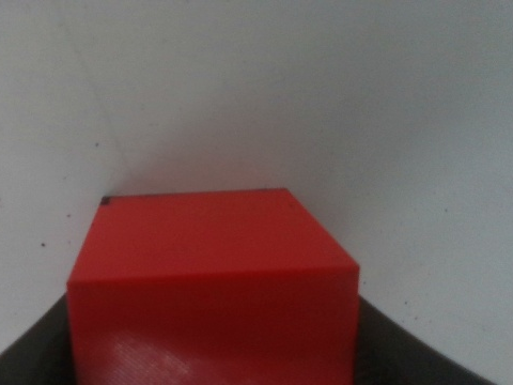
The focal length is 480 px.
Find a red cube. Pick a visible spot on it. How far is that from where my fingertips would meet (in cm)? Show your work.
Where the fingertips would meet: at (207, 318), depth: about 11.9 cm
Red cube: at (214, 279), depth: about 8.5 cm
Ahead = object depth - fingertip depth = 8.5 - 11.9 = -3.4 cm
Right of the fingertips: about 0.0 cm
Down from the fingertips: about -1.6 cm
Distance = sqrt(ahead^2 + right^2 + down^2) = sqrt((-3.4)^2 + 0.0^2 + (-1.6)^2) = 3.8 cm
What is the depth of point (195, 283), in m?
0.09
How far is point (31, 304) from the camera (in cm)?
13.7
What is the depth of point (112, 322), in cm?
8.5
